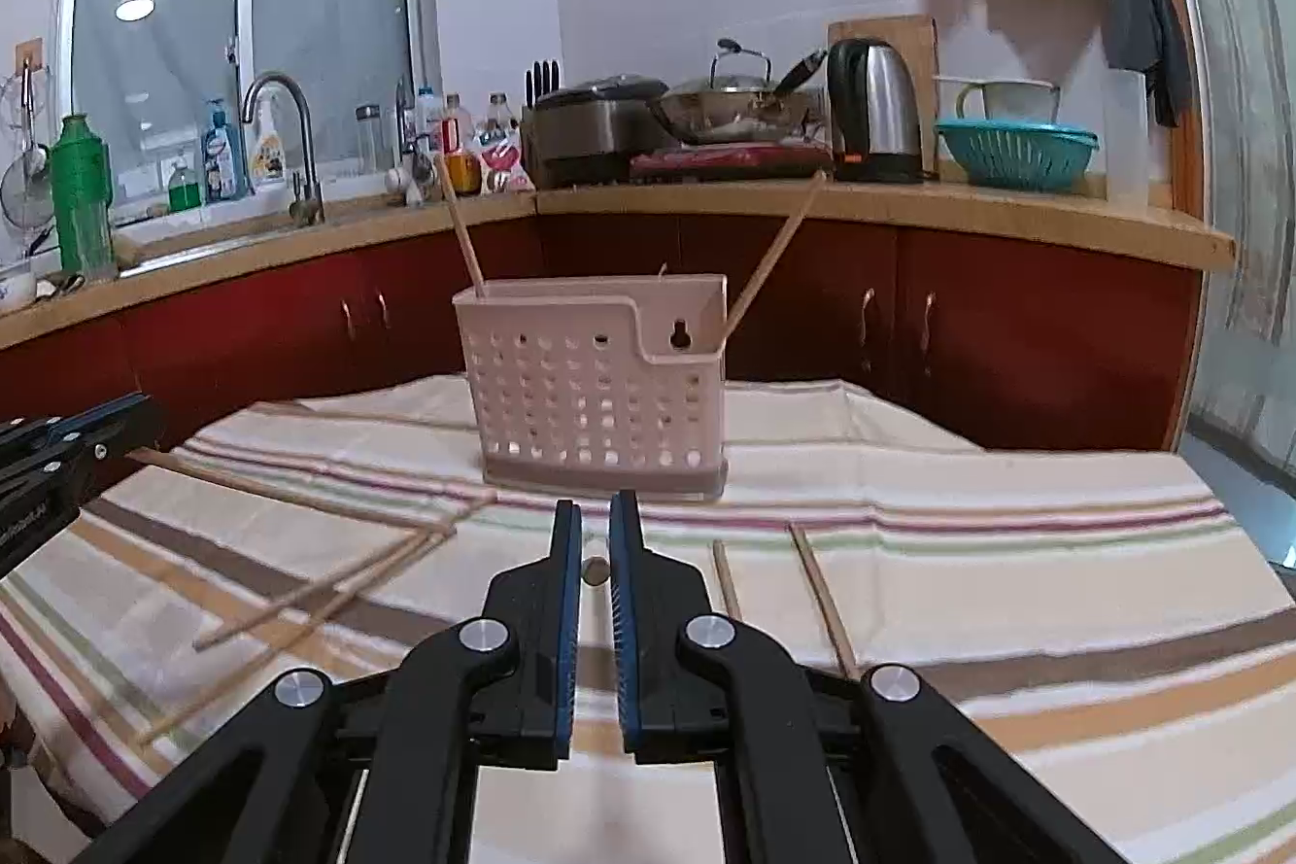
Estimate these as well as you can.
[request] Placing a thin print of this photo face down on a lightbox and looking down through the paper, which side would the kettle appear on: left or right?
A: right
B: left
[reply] B
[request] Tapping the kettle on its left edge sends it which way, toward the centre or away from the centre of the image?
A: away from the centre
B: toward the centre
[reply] A
